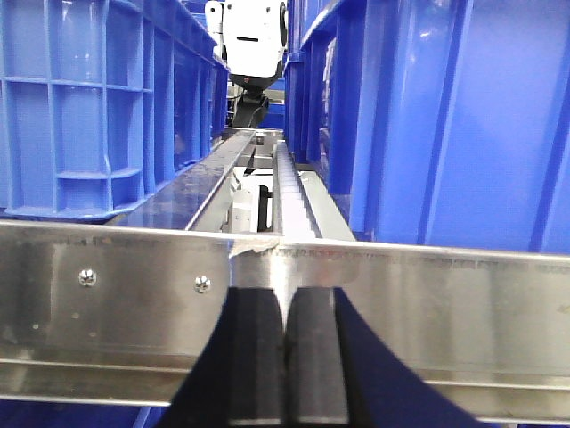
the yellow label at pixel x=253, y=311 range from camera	No yellow label visible
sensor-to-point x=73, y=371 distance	233 mm
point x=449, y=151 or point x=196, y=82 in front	Point x=449, y=151
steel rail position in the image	x=116, y=294
